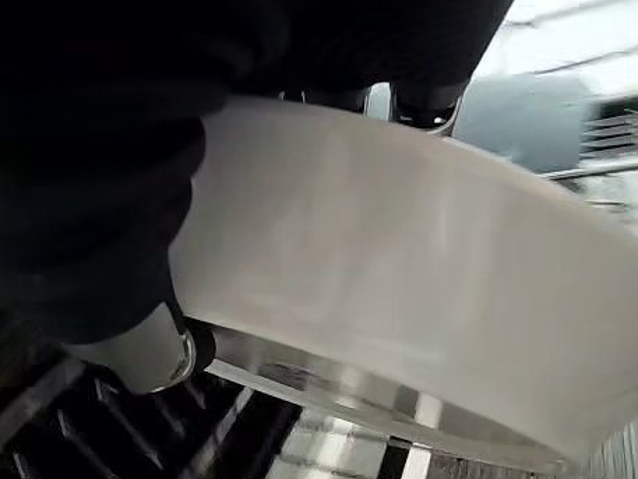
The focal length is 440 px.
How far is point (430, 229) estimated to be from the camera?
7.6 centimetres

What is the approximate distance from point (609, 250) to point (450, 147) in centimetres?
3.6

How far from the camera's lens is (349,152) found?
76mm

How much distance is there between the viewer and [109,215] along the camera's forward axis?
2.14 inches

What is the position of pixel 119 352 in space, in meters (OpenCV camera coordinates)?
(-0.037, 0.021, 0.079)

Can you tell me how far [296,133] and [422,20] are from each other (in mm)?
27

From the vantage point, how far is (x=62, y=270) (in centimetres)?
5.8

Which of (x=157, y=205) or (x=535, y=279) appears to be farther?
(x=535, y=279)

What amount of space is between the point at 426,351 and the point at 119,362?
5.8 cm

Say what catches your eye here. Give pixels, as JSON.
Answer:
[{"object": "white dish", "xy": [422, 295]}]

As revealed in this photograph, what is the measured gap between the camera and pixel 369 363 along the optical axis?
8.1 centimetres

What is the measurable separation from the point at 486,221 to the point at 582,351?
0.034m

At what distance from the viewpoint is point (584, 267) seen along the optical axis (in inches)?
3.22

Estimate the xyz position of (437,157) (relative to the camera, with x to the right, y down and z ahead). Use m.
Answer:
(0.019, -0.013, 0.074)

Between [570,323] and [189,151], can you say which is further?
[570,323]

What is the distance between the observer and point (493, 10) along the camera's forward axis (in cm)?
7.9

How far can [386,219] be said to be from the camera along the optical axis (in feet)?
0.250
